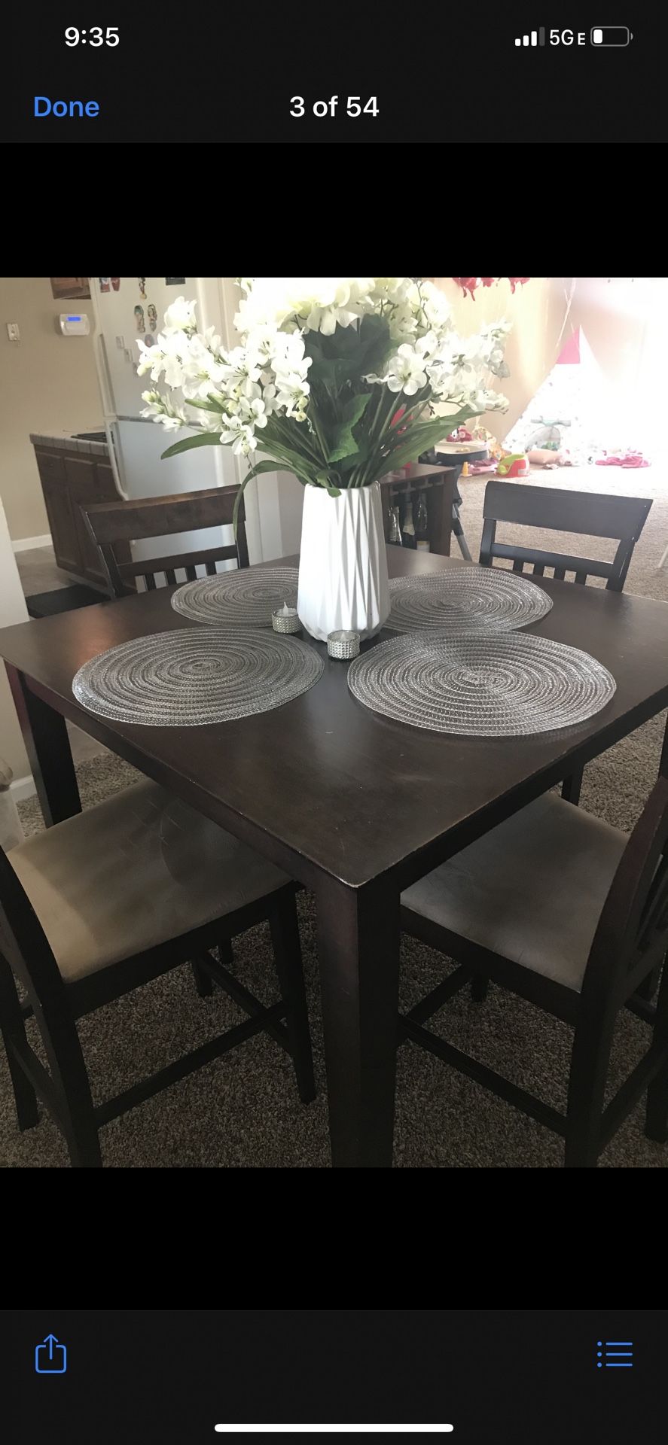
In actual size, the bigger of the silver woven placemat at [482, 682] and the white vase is the silver woven placemat.
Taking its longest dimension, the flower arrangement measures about 0.5 metres.
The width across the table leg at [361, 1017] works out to 0.1 metres.
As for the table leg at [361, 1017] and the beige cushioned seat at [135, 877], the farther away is the beige cushioned seat.
